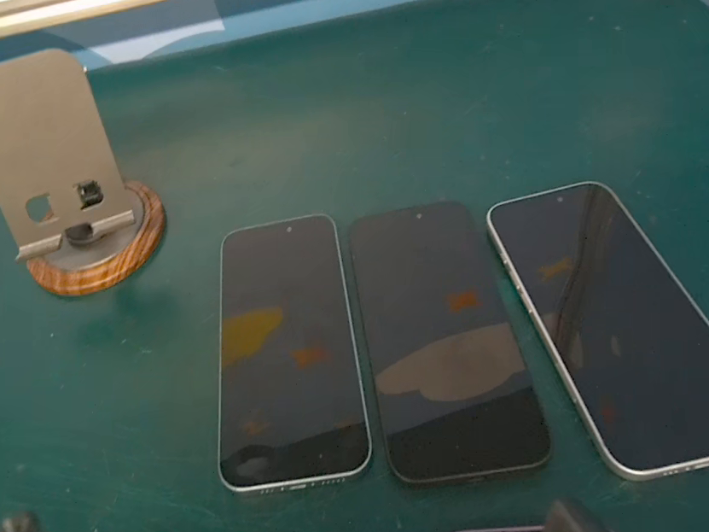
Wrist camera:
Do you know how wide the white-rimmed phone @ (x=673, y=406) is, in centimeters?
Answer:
About 7.3 cm, judging by the image.
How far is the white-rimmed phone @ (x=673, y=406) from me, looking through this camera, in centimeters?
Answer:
It's roughly 24.6 cm from the lens.
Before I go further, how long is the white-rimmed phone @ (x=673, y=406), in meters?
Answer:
around 0.149 m
